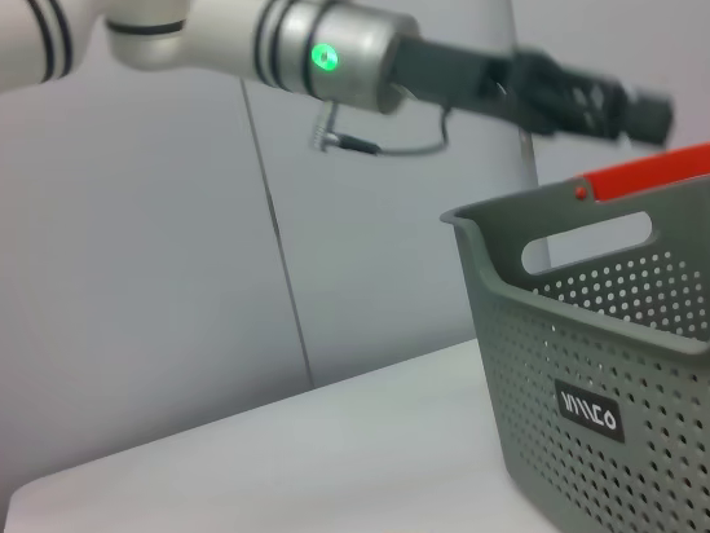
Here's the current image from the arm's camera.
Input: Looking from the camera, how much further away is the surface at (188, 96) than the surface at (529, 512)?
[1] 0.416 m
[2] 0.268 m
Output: 2
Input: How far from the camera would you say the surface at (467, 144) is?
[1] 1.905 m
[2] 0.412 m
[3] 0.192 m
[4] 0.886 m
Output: 4
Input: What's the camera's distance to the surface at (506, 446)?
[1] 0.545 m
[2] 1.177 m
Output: 1
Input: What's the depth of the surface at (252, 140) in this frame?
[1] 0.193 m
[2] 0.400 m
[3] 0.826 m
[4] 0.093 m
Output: 3
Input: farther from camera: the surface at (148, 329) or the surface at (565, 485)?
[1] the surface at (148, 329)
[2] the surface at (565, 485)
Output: 1
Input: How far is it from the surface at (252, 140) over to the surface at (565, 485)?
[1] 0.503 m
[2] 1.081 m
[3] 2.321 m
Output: 1
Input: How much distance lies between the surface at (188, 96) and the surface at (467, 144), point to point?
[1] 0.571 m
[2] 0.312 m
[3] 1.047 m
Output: 2
